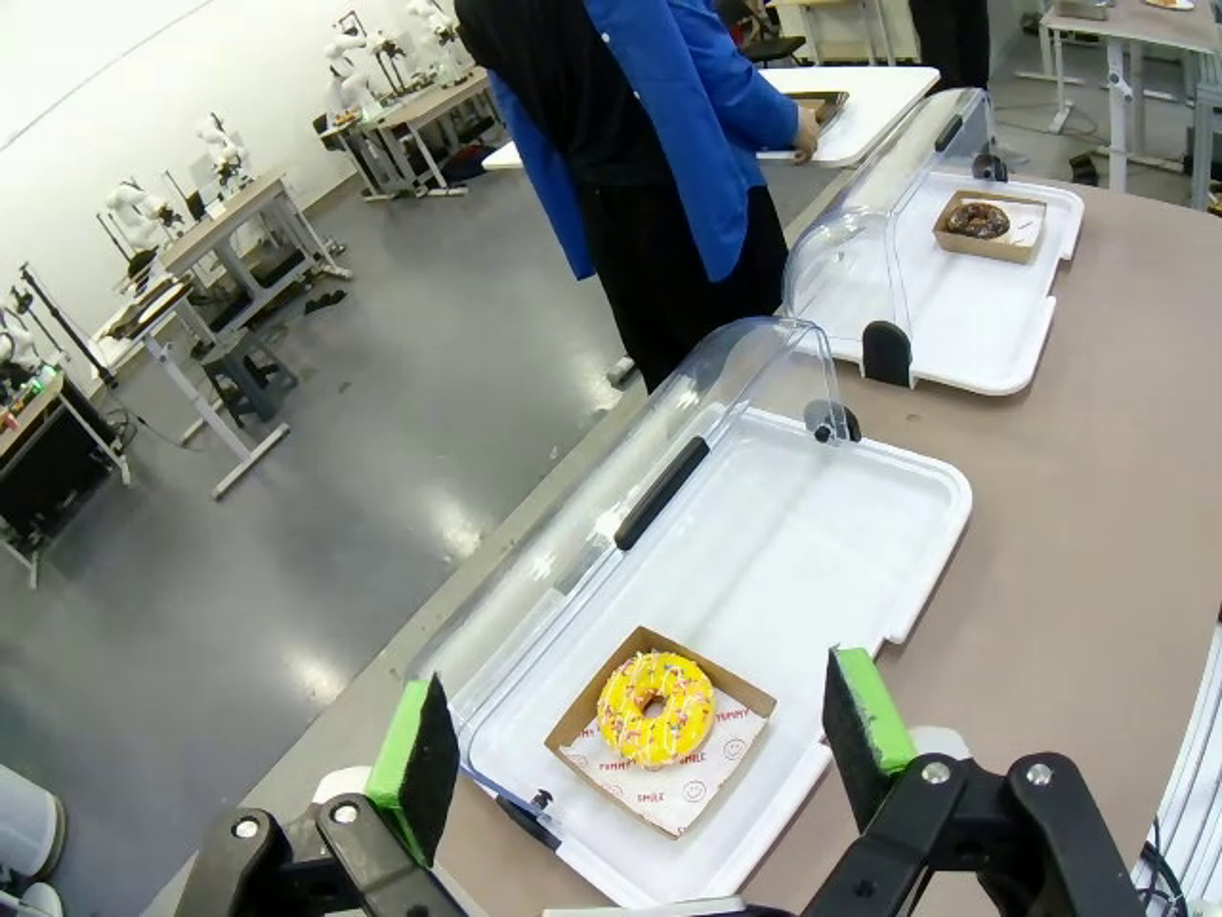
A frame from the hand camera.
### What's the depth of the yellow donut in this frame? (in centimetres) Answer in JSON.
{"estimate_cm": 49.8}

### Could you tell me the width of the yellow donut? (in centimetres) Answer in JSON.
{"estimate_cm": 9.0}

